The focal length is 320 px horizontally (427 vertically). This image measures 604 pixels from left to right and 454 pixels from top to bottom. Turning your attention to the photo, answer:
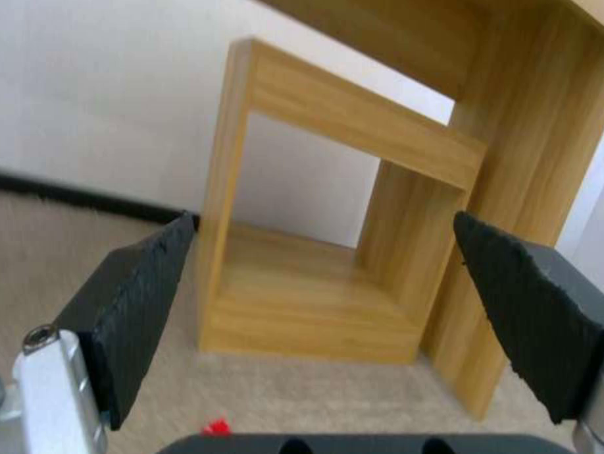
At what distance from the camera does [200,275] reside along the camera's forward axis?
2.602ft

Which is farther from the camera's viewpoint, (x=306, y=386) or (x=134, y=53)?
(x=134, y=53)

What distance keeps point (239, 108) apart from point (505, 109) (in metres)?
0.69

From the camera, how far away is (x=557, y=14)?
726mm

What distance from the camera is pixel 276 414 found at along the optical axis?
616 mm

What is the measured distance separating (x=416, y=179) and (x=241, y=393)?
2.173 ft

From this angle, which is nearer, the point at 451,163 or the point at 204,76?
the point at 451,163

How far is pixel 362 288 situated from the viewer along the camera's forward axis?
3.152 feet

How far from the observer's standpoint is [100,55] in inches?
34.94

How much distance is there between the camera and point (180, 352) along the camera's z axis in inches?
25.88

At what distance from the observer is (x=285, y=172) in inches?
45.00

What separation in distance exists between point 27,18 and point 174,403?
847 millimetres

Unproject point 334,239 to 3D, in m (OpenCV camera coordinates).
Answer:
(0.131, 0.038, 1.286)

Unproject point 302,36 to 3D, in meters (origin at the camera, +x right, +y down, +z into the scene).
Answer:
(0.001, -0.470, 1.043)

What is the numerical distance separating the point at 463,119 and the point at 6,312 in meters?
1.15

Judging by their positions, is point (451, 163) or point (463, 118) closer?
point (451, 163)

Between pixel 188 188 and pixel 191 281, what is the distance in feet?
0.97

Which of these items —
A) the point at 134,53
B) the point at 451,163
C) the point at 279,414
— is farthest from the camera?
the point at 134,53

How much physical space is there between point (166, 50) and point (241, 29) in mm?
230

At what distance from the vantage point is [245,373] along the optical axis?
671mm

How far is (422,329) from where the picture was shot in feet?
2.85

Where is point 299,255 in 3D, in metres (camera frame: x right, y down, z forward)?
(-0.010, 0.068, 0.996)

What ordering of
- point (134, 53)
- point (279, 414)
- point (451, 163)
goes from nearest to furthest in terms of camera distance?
point (279, 414), point (451, 163), point (134, 53)
